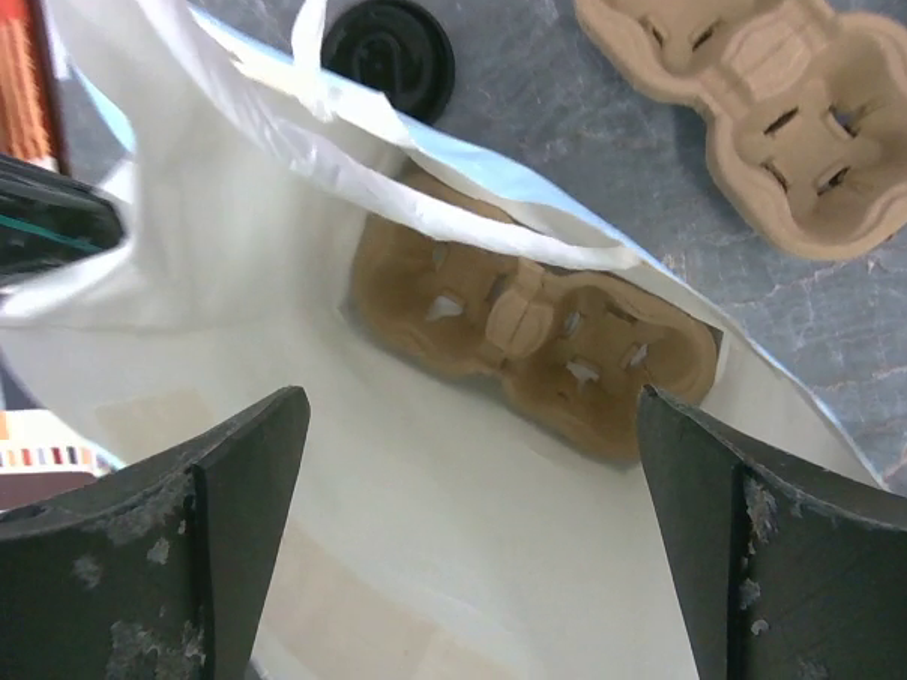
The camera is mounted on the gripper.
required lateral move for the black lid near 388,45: left
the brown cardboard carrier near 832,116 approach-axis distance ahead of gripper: 0.211 m
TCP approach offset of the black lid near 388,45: 0.278 m
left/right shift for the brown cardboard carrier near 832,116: 0.199 m to the right
